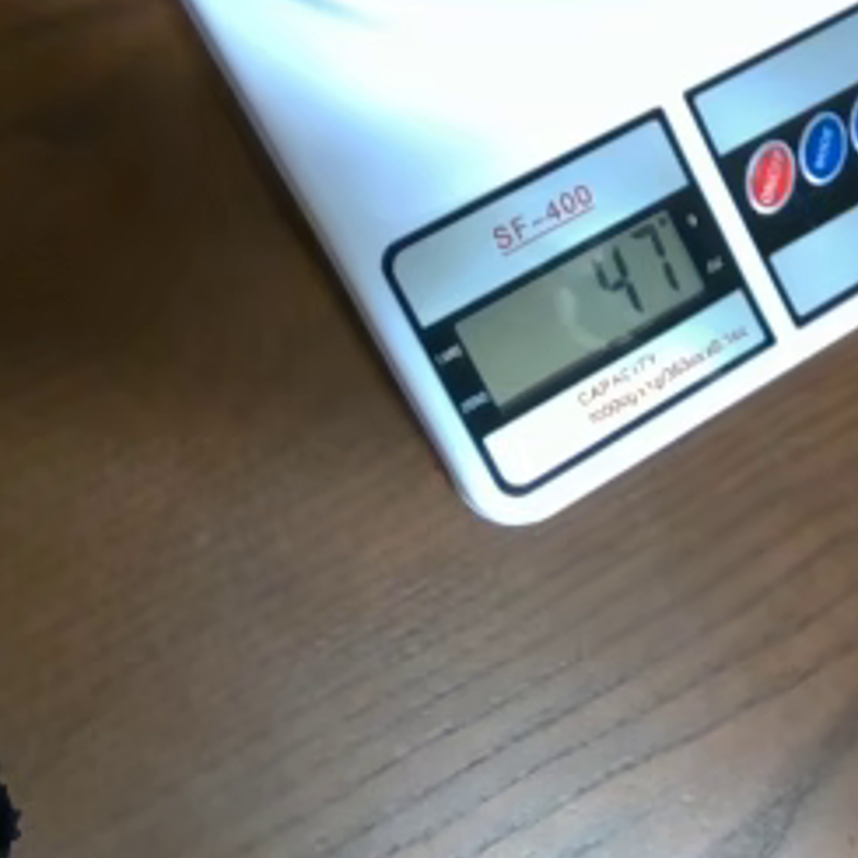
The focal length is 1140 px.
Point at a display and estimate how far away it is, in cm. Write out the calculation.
Position in the image: (628, 278)
Edges: (473, 366), (685, 250)
Apparent size = √((685 - 473)² + (366 - 250)²) = 242 px
Actual size ≈ 5.1 cm
Distance = focal length · actual size / apparent size = 1140 · 5.1 / 242 = 24.0 cm
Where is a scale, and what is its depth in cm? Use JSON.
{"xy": [635, 180], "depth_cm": 23.2}
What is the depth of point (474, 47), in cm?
22.2
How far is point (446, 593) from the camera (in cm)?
23.3
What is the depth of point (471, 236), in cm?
22.1
